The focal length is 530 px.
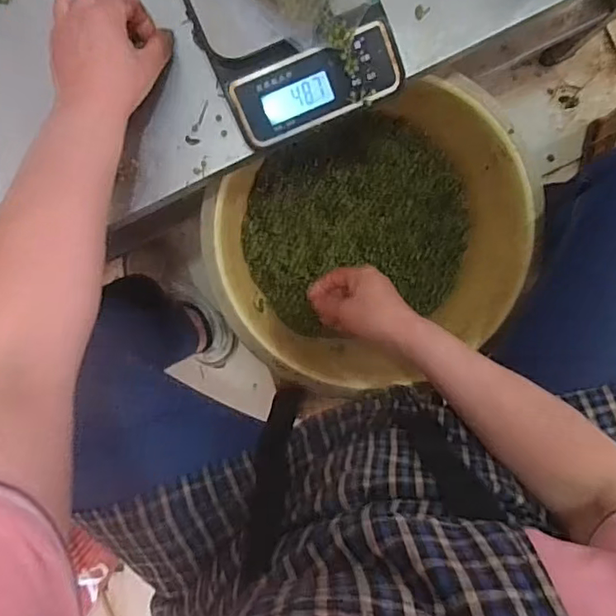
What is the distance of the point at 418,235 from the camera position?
700 millimetres

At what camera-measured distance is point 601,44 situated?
2.970ft

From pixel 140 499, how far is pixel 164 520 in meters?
0.028

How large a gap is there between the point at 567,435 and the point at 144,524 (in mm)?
349

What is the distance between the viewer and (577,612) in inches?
9.66

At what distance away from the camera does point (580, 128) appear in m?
0.919

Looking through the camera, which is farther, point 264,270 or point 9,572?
point 264,270

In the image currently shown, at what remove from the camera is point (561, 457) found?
15.18 inches

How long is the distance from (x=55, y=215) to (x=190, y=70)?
202mm

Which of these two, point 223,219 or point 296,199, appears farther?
point 296,199

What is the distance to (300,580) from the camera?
0.321 meters

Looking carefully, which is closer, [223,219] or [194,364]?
[223,219]

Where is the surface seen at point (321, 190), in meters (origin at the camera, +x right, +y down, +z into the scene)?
(0.017, -0.150, 0.659)

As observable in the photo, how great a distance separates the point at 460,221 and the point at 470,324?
0.147m

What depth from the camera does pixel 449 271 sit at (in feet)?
2.348

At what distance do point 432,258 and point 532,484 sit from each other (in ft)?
1.186

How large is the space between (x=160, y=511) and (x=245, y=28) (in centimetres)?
40.5

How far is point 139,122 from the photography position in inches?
18.90

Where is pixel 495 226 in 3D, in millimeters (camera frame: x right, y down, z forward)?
(228, -101, 632)

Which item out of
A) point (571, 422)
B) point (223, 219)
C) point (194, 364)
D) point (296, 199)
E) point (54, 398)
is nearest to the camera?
point (54, 398)

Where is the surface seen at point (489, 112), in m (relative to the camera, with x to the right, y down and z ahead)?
(0.199, -0.215, 0.558)

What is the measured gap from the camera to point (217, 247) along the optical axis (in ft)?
1.883

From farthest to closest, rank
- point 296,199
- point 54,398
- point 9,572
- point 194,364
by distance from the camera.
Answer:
1. point 194,364
2. point 296,199
3. point 54,398
4. point 9,572
